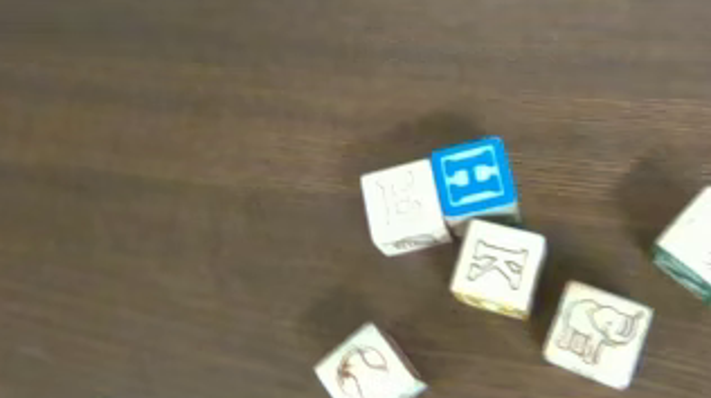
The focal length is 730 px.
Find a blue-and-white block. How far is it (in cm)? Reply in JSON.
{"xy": [469, 167], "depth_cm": 30.4}
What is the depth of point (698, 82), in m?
0.321
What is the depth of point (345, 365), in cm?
29.3
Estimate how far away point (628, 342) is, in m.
0.265
